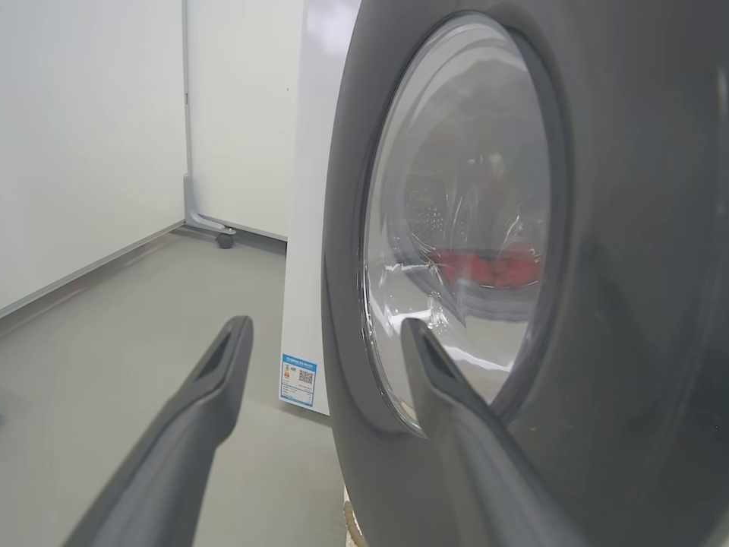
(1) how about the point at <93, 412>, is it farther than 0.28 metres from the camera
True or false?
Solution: True
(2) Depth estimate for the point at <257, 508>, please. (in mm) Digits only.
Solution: 511
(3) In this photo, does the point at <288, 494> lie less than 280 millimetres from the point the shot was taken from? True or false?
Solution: False
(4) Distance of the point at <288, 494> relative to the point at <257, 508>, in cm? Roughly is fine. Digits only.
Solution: 5
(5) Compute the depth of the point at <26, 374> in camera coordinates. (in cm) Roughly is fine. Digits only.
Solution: 61
